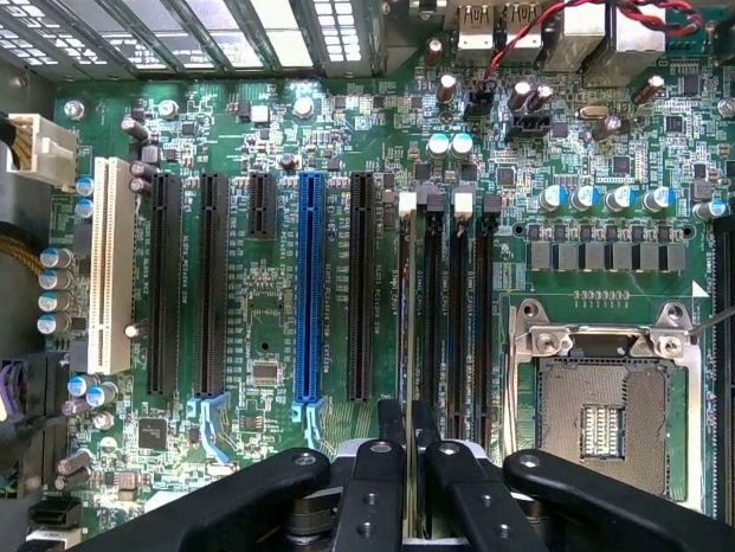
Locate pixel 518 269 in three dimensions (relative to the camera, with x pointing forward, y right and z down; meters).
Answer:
(0.188, 0.061, -0.003)

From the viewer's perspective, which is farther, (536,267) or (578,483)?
(536,267)

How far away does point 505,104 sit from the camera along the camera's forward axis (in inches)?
7.51

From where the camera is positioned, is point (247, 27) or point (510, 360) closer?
point (247, 27)

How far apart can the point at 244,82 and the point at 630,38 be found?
0.148 metres

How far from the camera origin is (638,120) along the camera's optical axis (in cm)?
18.8

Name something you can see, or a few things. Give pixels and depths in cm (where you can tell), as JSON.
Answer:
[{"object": "ram", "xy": [411, 337]}, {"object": "white latch", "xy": [407, 204], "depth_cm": 17.4}, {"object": "green motherboard", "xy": [275, 337], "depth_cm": 19.3}, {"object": "open CPU socket", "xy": [600, 402], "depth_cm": 18.2}]

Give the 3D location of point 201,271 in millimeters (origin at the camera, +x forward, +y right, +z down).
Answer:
(190, -68, -2)

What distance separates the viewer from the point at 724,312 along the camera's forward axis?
0.535 feet

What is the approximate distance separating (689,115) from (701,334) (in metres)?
0.088

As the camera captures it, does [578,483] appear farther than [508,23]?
No

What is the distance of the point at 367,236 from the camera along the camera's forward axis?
7.34 inches

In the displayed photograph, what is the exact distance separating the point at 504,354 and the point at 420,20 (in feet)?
0.441

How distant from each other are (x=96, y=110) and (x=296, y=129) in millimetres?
88

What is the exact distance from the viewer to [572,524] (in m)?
0.091

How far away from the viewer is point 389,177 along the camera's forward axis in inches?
7.60

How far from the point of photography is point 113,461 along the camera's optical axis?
194 mm

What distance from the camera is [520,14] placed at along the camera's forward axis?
0.177m
